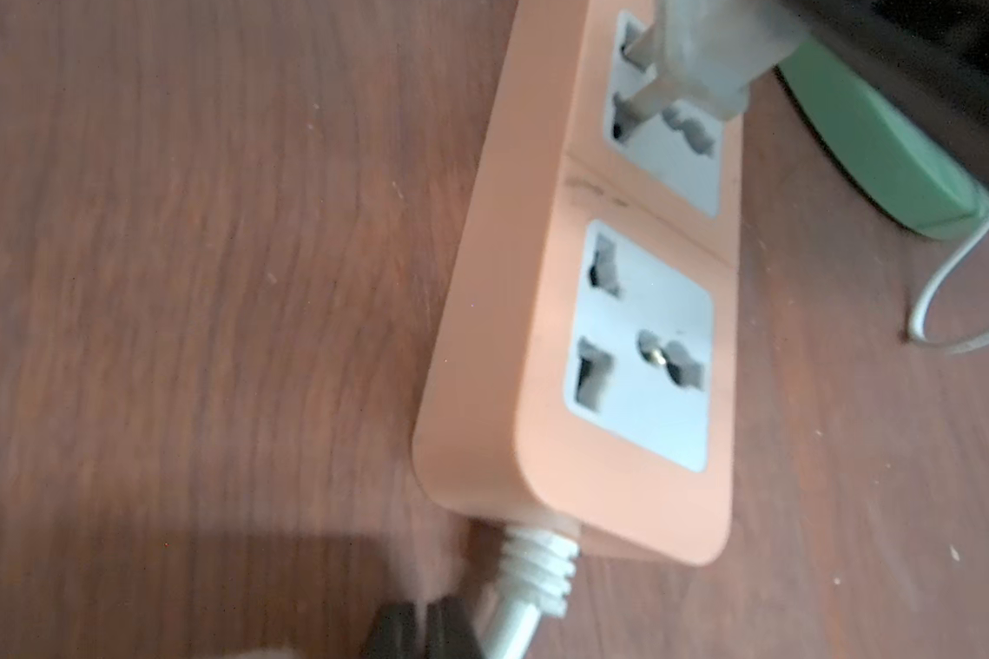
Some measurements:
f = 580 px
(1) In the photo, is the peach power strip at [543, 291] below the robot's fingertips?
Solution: No.
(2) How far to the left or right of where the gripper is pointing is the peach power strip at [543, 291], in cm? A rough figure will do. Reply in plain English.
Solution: Roughly 2 centimeters to the right for the peach power strip.
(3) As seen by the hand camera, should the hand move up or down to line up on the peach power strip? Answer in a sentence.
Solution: Shift up, then it points at the peach power strip.
